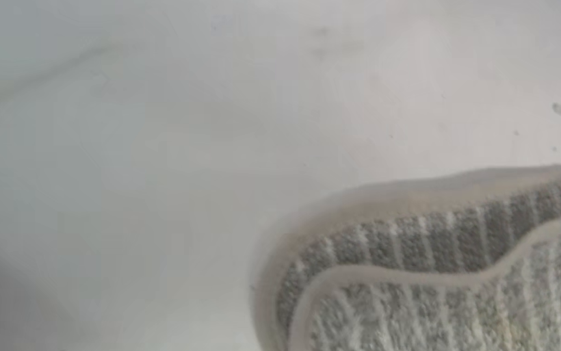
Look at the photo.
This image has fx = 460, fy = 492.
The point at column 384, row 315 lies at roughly 17 cm from the camera.
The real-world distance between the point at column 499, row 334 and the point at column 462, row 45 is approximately 11 cm.
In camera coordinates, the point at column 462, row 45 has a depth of 18 cm.
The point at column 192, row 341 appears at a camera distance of 17 cm.
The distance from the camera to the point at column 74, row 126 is 17 cm.
